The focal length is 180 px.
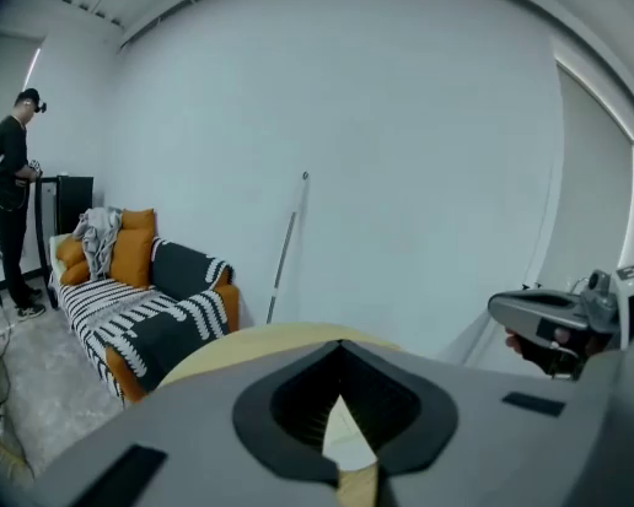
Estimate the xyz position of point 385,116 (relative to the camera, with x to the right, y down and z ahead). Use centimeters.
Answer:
(26.3, -56.3, 61.8)

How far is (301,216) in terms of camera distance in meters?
0.80

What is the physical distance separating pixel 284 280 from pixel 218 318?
350 mm

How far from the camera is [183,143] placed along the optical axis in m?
0.89

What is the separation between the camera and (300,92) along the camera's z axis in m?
0.68

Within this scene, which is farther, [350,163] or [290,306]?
[290,306]

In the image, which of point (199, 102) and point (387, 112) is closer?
point (387, 112)

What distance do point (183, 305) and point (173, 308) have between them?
0.04m

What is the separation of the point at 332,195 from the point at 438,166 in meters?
0.45

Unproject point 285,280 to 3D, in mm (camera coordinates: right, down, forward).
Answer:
(-151, 130, 889)

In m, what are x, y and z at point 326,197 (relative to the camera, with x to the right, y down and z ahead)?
(0.036, -0.237, 0.756)

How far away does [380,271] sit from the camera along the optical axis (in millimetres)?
763

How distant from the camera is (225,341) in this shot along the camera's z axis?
0.38 metres

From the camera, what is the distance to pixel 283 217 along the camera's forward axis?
0.82 metres

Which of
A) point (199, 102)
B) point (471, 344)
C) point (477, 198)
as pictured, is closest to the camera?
point (477, 198)

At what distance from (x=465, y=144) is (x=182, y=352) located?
53.79 inches

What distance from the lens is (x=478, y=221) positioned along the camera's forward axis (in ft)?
1.98

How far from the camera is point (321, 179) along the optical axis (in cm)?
74.6

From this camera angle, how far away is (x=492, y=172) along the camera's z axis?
54.3cm

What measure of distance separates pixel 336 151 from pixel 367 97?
27.6 centimetres

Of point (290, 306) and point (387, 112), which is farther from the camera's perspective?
point (290, 306)

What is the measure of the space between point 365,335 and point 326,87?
0.97 m

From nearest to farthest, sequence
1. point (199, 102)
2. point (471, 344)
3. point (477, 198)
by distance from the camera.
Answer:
point (477, 198), point (471, 344), point (199, 102)
